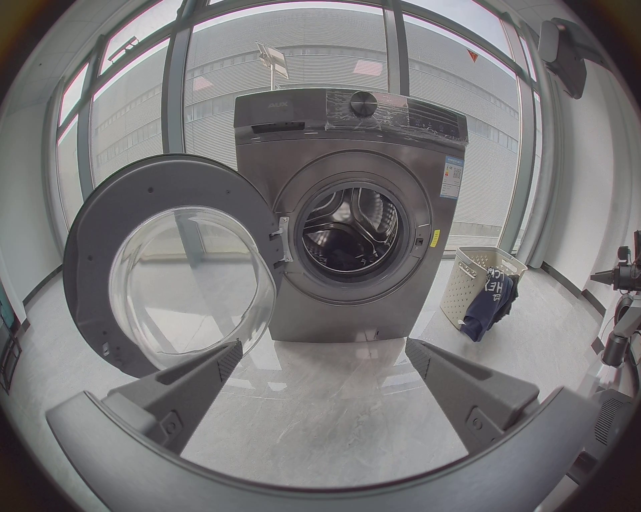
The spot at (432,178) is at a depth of 0.37 m.
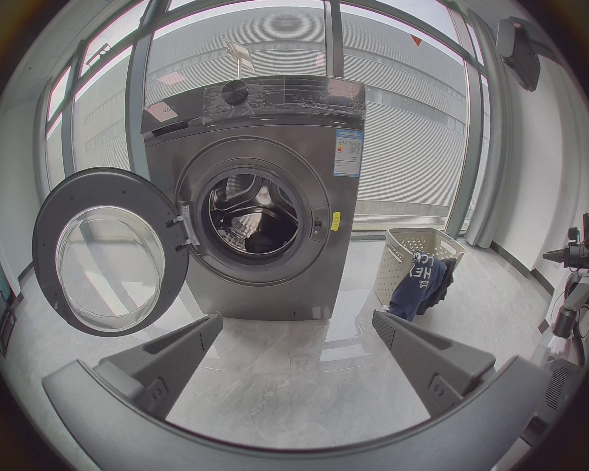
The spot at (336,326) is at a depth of 0.63 m.
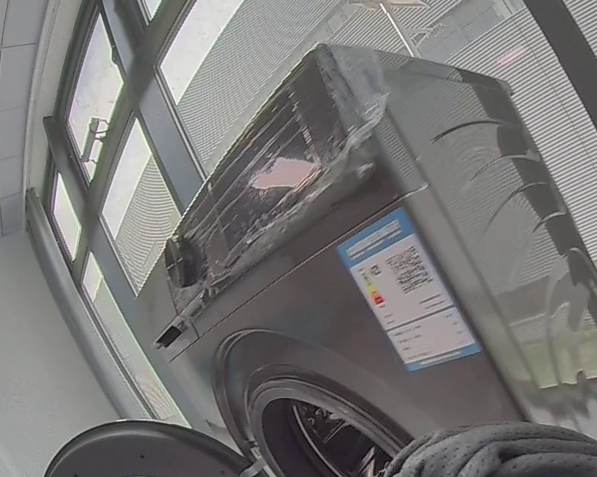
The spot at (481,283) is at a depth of 0.24 m.
